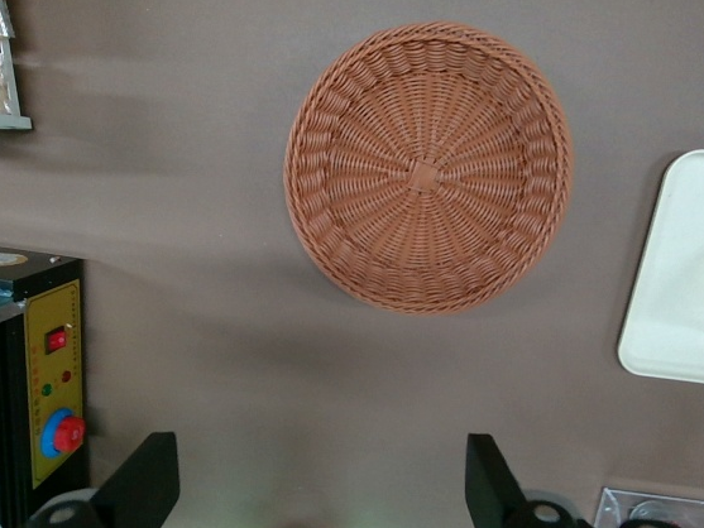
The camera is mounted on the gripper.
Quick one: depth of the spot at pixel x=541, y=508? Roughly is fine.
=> 10 centimetres.
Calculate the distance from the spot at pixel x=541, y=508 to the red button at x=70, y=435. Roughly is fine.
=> 64 centimetres.
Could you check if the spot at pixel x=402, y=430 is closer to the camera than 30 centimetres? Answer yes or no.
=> No.
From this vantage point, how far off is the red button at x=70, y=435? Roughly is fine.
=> 59 centimetres.
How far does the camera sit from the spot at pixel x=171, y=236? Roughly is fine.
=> 60 centimetres.
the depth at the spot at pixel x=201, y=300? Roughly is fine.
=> 61 centimetres.
